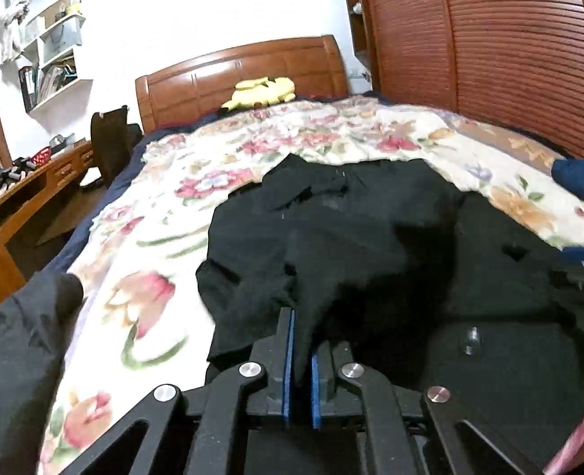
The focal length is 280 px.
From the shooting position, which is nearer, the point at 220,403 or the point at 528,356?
the point at 220,403

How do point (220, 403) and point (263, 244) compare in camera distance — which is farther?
point (263, 244)

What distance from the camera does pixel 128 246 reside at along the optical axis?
1.628 feet

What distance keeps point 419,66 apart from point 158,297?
1445mm

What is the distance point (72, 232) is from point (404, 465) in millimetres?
1323

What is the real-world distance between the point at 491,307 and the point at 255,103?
1.593 metres

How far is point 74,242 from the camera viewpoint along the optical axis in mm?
593

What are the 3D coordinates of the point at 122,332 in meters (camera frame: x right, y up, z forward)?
(-0.229, -0.124, 0.307)

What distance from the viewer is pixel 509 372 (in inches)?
6.00

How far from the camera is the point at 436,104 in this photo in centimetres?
107.8

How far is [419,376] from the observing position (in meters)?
0.181

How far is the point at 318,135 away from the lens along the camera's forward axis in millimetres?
929

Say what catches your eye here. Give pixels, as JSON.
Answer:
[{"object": "coat", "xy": [354, 235]}]

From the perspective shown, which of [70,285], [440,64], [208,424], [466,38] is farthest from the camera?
[440,64]

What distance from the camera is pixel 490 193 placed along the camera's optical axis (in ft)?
1.403

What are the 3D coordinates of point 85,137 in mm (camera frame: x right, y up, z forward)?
(-1540, 766, 1554)

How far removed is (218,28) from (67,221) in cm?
151.7

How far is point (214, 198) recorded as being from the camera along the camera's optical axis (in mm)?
605
